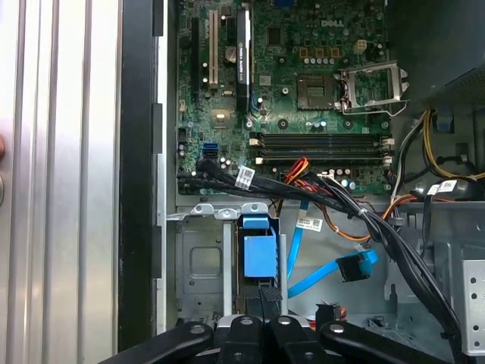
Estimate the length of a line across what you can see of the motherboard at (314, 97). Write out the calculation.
Physical span ≈ 23.8 cm
Edge pixels: (178, 97), (389, 97)
Span in the image = 389 - 178 = 211 px
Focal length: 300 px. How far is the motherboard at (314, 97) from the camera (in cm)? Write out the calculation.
Distance from the camera = focal length × physical span / span in the image = 300 × 23.8 / 211 = 33.8 cm
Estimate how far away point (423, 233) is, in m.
0.27
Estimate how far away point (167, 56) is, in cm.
19.8
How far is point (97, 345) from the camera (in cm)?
34.5
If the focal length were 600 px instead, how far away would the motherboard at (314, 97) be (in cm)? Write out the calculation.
Distance from the camera = focal length × physical span / span in the image = 600 × 23.8 / 211 = 67.7 cm
